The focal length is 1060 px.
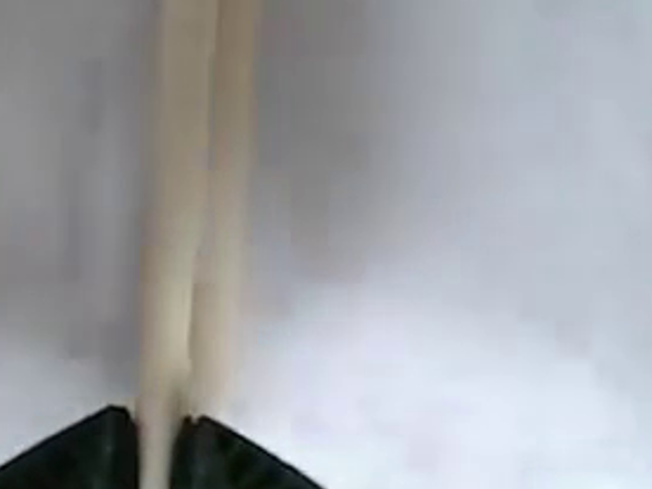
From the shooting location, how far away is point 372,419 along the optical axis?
0.490ft

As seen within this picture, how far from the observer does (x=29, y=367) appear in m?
0.139

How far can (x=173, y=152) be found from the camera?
0.137 metres

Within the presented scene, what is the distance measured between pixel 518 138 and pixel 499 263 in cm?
1.7

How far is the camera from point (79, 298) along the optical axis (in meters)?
0.139

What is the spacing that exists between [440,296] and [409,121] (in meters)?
0.024

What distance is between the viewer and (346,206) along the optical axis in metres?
0.143

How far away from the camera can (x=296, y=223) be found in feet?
0.467

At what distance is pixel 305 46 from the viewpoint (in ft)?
0.453

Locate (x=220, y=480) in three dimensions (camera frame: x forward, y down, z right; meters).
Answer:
(0.120, 0.027, -0.012)

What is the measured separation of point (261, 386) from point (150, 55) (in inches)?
1.85

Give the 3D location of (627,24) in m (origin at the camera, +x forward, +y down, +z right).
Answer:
(0.145, -0.028, 0.039)

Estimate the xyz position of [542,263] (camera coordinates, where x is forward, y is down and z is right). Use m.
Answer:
(0.150, 0.003, 0.029)

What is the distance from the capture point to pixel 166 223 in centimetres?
13.9

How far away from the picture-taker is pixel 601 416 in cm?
15.6

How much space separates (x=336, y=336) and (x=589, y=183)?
0.039 meters

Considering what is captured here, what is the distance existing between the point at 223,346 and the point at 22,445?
0.101ft

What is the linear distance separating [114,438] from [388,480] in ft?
0.145
